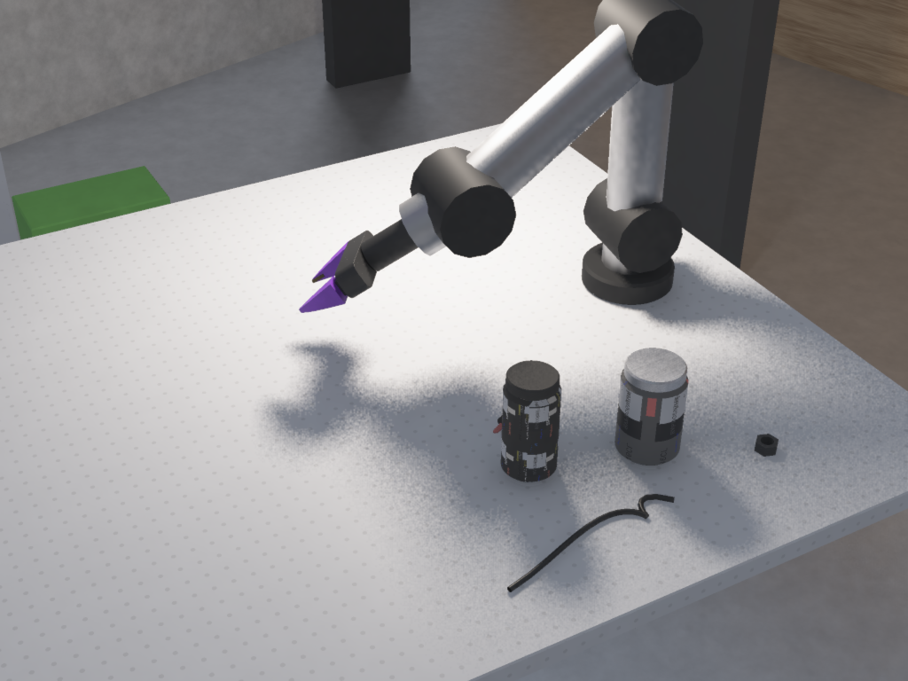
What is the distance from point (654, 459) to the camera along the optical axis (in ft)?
5.185

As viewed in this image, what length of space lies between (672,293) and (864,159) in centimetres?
261.2

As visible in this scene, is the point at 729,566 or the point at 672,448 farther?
the point at 672,448

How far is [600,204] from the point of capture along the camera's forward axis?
1863mm

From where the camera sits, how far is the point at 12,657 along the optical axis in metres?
1.344

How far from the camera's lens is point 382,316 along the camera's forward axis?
1.855 m

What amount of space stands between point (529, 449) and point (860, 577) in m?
1.453

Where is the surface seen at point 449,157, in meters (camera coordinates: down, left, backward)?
(-0.228, 0.006, -1.657)

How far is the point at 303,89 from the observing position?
4688 millimetres

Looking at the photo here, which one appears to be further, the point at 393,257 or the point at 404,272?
the point at 404,272

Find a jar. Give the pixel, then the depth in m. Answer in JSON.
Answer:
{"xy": [530, 420], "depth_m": 1.507}

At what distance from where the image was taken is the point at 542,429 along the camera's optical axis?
1.517 meters

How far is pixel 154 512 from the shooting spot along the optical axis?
4.991ft

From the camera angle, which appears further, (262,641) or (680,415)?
(680,415)

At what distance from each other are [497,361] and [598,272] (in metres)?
0.225

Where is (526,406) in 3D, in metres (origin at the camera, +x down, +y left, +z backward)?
(0.074, -0.081, -1.497)

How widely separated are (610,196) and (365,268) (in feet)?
1.238

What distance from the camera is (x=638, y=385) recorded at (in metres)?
1.531
